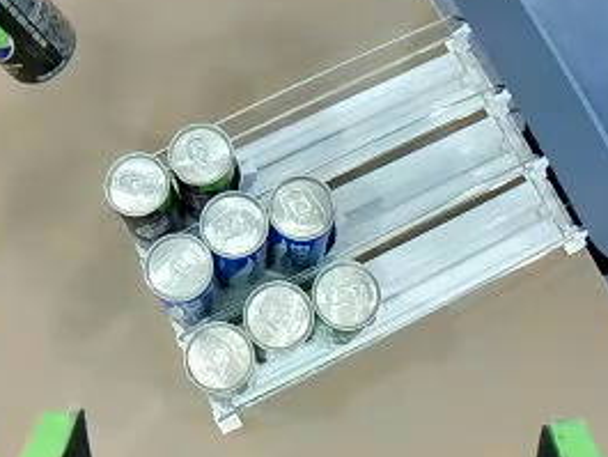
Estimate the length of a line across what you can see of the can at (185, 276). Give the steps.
True size ≈ 4.9 cm
Endpoints: (159, 296), (212, 257)
Apparent size = sqrt((212 - 159)^2 + (296 - 257)^2) = 66 px
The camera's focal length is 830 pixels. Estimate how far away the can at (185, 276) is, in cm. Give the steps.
Depth = focal length * true size / apparent size = 830 * 4.9 / 66 = 61.6 cm
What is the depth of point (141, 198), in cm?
63.3
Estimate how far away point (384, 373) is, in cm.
72.6
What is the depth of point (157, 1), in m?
0.823
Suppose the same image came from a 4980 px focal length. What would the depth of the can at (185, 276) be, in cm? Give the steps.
Depth = focal length * true size / apparent size = 4980 * 4.9 / 66 = 369.7 cm
